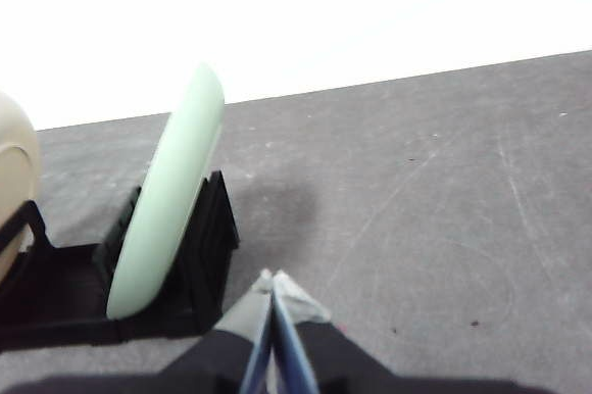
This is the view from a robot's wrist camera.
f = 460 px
If the image were flipped top to bottom before planning, on which side, left or right, would the sage-green plate @ <169, 195> appear?
Answer:
left
Is less or more of the sage-green plate @ <169, 195> found on the photo's right half than on its left half?
Answer:
less
